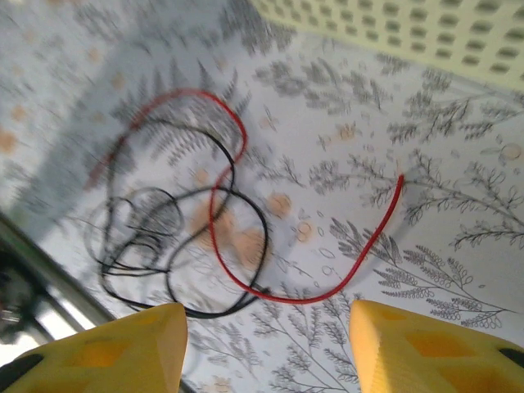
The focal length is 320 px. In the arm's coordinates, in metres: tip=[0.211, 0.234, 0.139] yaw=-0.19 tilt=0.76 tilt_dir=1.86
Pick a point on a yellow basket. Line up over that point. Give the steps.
Yellow basket: at (464, 37)
Going straight down, the gripper lands at: (344, 289)
Offset right in the image: about 0.077 m
Offset up in the image: about 0.126 m
Image right, in the arm's axes = (cos(yaw), sin(yaw)) = (cos(-0.19), sin(-0.19)) = (0.982, -0.189)
Image up, in the arm's axes = (-sin(yaw), cos(yaw)) = (0.189, 0.982)
Move = offset right * image right + offset up * image up = 0.077 * (0.982, -0.189) + 0.126 * (0.189, 0.982) = (0.099, 0.109) m
Target = tip + move = (0.211, 0.234) + (0.099, 0.109) = (0.310, 0.343) m
Length of the move = sqrt(0.099^2 + 0.109^2) = 0.147 m
Lined up before moving (within 0.02 m)? 0.147 >= 0.02, so no
